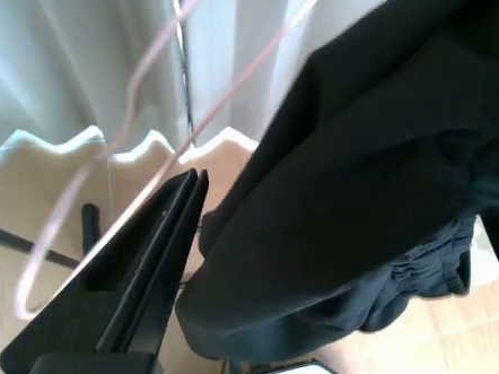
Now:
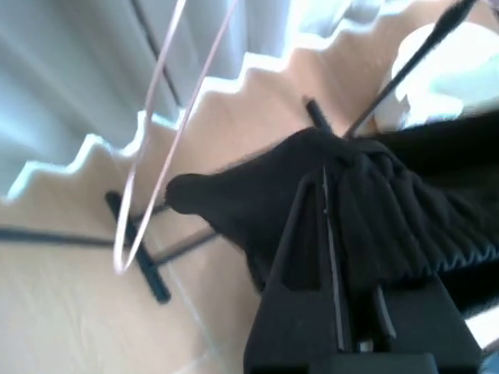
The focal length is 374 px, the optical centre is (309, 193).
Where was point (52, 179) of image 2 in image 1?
[36, 152]
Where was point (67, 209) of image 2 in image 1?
[37, 191]
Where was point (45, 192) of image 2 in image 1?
[24, 166]
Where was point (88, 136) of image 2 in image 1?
[91, 127]
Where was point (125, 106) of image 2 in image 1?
[142, 110]
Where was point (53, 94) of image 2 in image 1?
[73, 71]
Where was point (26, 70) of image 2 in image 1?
[54, 38]
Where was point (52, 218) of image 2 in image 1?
[18, 195]
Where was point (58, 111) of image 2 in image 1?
[71, 90]
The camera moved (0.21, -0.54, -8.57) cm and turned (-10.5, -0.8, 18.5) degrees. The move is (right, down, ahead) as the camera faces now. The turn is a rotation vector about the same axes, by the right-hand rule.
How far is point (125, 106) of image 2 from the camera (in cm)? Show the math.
Match in image 1: (142, 110)
Lens distortion: small
Without the rotation = (142, 110) rotated by (10.5, 0.8, -18.5) degrees = (111, 97)
Parallax in x = 111 - 125 = -14 px
Pixels from centre = 111 - 309 = -198 px
Depth = (focal length * move right - pixels from centre * move ahead) / parallax = (374 * 0.21 - (-198) * (-8.57)) / (-14) = (78.54 - 1696.86) / (-14) = -1618.32 / (-14) = 115.6 cm
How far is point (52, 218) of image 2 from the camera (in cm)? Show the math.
Match in image 1: (18, 195)
Lens distortion: small
Without the rotation = (18, 195) rotated by (10.5, 0.8, -18.5) degrees = (33, 218)
Parallax in x = 33 - 52 = -19 px
Pixels from centre = 33 - 309 = -276 px
Depth = (focal length * move right - pixels from centre * move ahead) / parallax = (374 * 0.21 - (-276) * (-8.57)) / (-19) = (78.54 - 2365.32) / (-19) = -2286.78 / (-19) = 120.4 cm
